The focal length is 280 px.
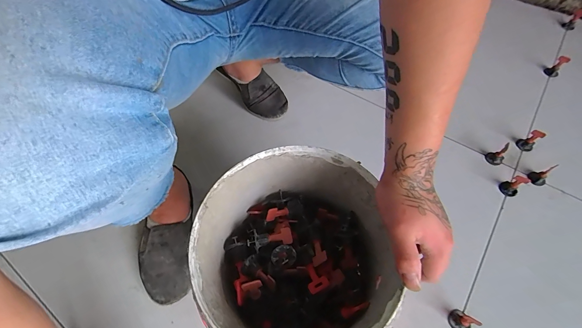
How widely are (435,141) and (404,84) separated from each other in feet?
0.21

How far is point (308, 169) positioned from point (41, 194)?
0.31 meters

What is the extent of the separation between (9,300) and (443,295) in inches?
22.68

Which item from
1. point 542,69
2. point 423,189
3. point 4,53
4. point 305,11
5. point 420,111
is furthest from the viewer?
point 542,69

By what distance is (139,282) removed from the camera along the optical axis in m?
0.52

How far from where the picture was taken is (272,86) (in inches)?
27.71

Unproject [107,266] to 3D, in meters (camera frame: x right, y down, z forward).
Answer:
(-0.364, 0.203, 0.560)

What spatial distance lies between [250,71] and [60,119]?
1.701 feet

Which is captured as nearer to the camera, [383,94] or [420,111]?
[420,111]

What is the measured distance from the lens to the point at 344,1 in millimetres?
367

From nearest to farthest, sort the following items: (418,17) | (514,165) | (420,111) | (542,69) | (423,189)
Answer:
1. (418,17)
2. (420,111)
3. (423,189)
4. (514,165)
5. (542,69)

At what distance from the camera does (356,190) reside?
0.39m

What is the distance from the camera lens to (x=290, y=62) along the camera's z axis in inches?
21.01

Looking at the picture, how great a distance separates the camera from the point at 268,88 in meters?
0.69

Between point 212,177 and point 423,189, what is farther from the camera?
point 212,177

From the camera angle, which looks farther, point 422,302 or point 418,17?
point 422,302

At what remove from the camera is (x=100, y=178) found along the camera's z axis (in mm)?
165

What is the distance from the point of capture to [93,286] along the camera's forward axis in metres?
0.54

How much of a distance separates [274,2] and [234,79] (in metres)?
0.29

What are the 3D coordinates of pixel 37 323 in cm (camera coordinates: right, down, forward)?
(-23.8, 14.9, 26.5)

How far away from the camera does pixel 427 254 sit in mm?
292

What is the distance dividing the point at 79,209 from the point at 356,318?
34.0 cm

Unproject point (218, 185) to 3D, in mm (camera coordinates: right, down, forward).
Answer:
(-90, 27, 349)
